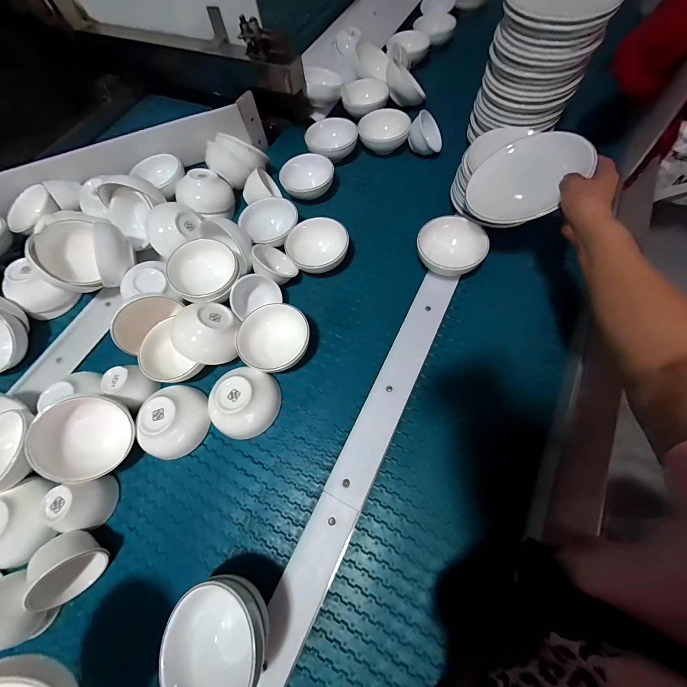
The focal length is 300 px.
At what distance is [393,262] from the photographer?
0.571 metres

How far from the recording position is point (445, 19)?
81.1cm

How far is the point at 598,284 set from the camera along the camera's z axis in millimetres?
352

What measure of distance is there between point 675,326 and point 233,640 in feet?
1.893

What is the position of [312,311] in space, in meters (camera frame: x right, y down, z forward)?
(-0.057, -0.058, 0.539)

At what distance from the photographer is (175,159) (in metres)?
0.628

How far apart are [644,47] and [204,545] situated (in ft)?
3.433

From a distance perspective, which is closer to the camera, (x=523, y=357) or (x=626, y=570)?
(x=626, y=570)

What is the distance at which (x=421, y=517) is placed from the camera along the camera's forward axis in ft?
1.290

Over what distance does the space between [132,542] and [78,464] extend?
138mm

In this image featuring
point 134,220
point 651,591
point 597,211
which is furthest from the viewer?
point 134,220

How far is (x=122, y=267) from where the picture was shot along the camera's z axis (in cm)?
53.2

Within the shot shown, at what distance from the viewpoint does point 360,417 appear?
1.499 ft

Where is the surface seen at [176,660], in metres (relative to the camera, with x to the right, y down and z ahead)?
(-0.178, 0.336, 0.315)

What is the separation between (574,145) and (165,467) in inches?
29.68

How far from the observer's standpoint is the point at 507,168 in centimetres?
48.5

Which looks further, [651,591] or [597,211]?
[597,211]

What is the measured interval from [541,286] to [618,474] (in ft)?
0.997

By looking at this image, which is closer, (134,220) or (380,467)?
(380,467)

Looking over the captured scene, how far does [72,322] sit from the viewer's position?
55.3cm

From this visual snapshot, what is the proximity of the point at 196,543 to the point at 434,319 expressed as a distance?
0.489m

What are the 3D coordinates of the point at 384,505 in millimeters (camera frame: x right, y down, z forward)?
(56, 221, 403)

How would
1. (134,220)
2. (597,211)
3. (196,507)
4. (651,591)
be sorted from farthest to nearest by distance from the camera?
(134,220)
(196,507)
(597,211)
(651,591)
